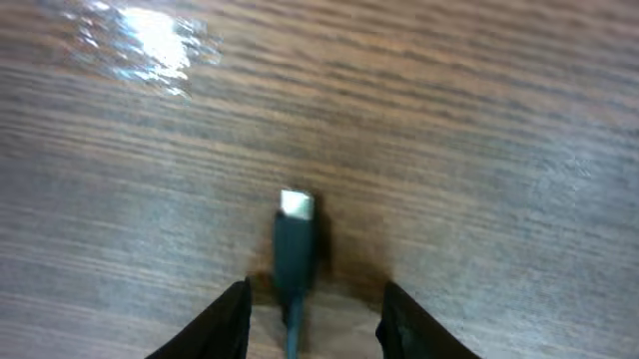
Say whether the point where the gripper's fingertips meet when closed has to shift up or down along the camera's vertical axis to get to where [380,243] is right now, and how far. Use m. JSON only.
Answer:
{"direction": "up", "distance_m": 0.017}

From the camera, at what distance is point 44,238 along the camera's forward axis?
0.10m

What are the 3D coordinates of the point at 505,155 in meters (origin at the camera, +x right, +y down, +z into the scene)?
(0.046, -0.006, 0.079)

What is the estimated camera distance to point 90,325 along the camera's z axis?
10.4 centimetres

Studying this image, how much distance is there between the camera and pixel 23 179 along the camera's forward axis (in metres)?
0.09

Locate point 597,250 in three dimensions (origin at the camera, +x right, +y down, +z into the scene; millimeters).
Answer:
(75, 19, 86)

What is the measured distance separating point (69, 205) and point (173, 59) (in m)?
0.05

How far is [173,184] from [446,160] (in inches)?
2.81

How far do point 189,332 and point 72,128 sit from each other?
0.06 m

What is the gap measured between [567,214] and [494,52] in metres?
0.05

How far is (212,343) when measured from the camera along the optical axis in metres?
0.06

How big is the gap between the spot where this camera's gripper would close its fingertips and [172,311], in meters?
0.05

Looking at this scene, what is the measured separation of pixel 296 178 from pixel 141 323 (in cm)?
7.2

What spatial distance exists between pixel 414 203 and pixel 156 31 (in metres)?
0.07

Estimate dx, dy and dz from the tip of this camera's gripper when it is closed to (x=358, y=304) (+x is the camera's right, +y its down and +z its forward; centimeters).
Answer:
(1.3, 0.2, 0.1)

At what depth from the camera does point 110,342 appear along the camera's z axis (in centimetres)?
10.6

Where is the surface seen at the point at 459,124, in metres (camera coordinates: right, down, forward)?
(0.034, -0.013, 0.077)

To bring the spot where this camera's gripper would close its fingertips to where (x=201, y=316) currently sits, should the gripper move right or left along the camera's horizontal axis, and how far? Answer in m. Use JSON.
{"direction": "left", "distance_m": 0.025}

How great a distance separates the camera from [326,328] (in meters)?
0.10

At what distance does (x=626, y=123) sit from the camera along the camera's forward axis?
75 mm

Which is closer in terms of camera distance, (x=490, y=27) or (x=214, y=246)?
(x=490, y=27)

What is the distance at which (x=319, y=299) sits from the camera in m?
0.10

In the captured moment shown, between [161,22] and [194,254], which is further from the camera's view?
[194,254]

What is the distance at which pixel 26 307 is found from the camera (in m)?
0.10
